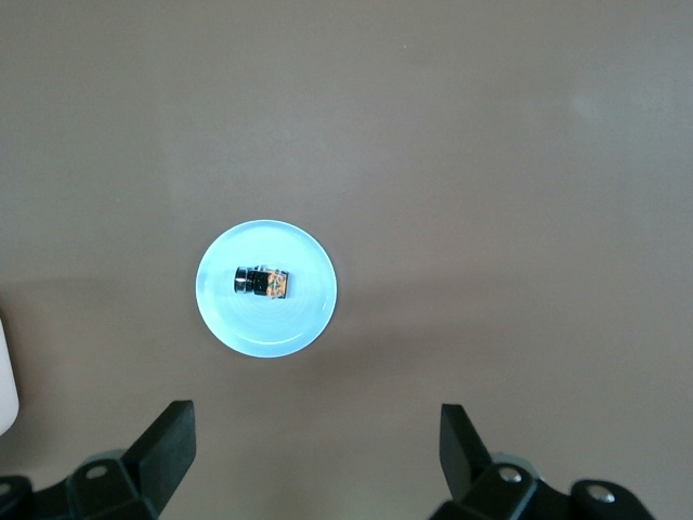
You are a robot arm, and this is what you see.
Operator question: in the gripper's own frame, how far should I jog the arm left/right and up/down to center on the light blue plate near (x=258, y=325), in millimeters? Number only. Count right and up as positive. -109, -74
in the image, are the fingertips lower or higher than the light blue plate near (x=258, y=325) lower
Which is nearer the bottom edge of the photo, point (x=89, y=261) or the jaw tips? the jaw tips
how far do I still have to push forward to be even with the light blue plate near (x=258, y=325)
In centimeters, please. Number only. 40
